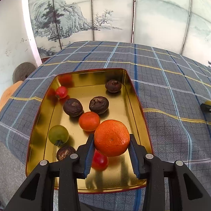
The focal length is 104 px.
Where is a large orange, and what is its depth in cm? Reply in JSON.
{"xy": [111, 138], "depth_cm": 9.3}
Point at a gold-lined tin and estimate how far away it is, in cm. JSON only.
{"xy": [128, 79], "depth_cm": 21.3}
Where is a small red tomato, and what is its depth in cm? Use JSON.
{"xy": [61, 92], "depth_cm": 22.0}
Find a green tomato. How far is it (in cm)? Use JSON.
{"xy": [58, 135], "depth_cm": 14.7}
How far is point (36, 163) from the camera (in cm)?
11.7
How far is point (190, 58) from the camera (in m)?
0.699
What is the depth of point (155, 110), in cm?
20.3
